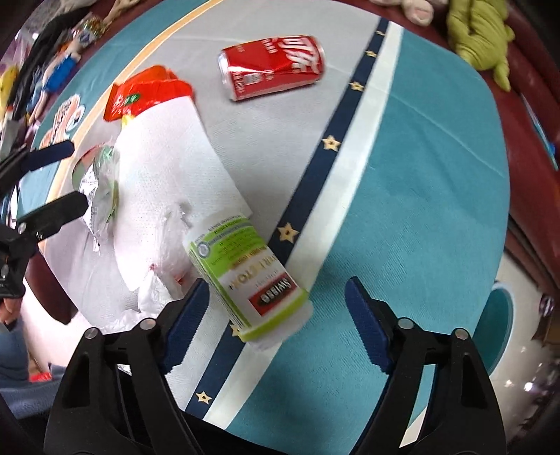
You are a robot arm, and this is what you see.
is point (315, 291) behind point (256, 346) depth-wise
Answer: yes
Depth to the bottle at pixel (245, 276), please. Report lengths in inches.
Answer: It's 5 in away.
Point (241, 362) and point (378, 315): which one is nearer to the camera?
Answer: Should be point (378, 315).
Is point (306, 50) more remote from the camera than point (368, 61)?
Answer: no
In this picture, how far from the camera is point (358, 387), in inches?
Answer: I'd estimate 6 in.
